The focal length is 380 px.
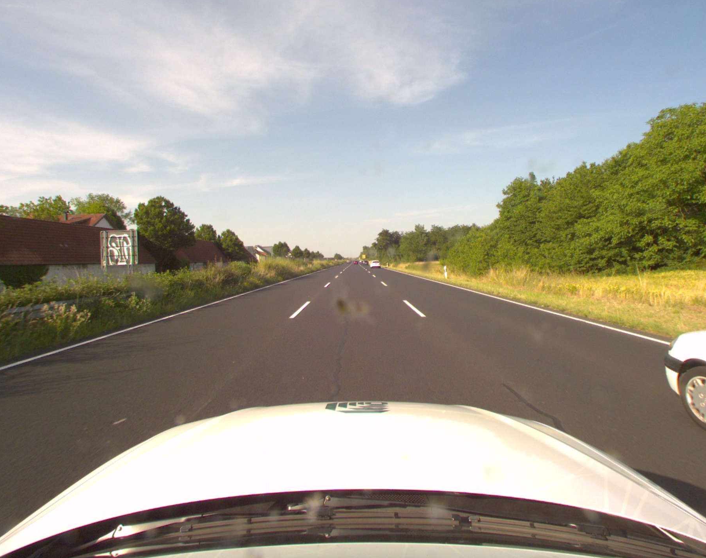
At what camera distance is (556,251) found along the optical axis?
28.4 metres

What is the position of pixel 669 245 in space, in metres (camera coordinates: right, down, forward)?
(18.12, -1.93, 21.78)

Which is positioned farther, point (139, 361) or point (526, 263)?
point (526, 263)

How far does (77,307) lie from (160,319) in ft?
6.17

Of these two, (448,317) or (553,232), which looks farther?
(553,232)

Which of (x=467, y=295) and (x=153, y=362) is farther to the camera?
(x=467, y=295)

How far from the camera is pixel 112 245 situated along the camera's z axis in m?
30.9

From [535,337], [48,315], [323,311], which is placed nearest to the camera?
[535,337]

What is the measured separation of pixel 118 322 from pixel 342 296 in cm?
861

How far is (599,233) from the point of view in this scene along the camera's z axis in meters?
25.7

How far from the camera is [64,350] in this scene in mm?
6905

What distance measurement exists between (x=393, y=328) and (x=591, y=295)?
1119cm

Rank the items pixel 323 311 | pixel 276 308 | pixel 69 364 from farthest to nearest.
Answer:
1. pixel 276 308
2. pixel 323 311
3. pixel 69 364

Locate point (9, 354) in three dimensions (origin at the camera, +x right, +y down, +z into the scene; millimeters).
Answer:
(-5824, 1251, 6521)

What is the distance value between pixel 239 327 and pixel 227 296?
8594mm

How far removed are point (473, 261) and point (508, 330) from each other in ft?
79.2

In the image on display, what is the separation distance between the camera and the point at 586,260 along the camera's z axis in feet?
86.7

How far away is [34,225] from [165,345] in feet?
119

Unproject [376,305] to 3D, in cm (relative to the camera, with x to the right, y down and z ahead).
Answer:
(79, 85, 1270)

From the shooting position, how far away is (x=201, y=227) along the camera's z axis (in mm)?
76551

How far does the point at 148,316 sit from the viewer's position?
1088 cm

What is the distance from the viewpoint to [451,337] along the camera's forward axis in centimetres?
746

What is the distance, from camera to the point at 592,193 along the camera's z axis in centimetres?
2891
